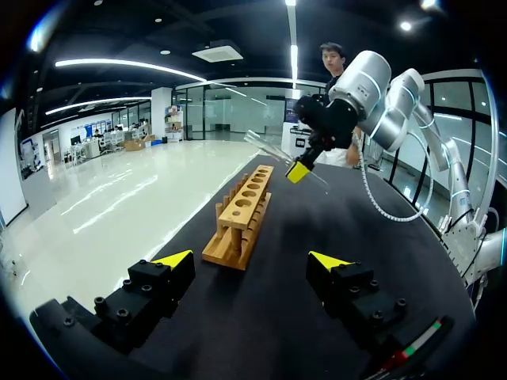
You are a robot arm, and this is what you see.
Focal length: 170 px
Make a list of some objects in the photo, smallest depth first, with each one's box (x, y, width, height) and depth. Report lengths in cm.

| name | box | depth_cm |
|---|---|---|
| wooden test tube rack | [202, 165, 72, 106] | 20.3 |
| cardboard box | [124, 139, 21, 12] | 457.7 |

